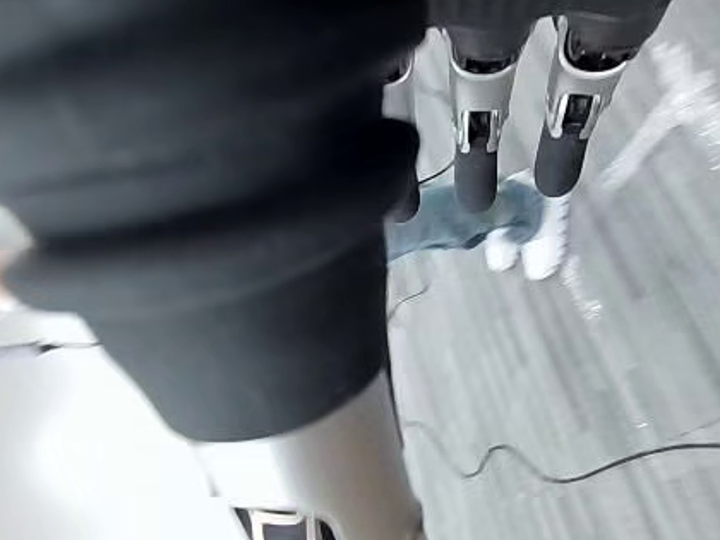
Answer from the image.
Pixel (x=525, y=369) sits 50.7 inches from the camera.
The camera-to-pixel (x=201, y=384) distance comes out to 2.7 inches.
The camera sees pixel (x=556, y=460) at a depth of 46.2 inches.
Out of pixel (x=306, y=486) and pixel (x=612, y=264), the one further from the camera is pixel (x=612, y=264).
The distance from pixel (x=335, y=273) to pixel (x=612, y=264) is 40.5 inches.
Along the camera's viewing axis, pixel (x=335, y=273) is 2.5 inches out.
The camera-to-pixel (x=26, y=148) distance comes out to 2.1 inches.
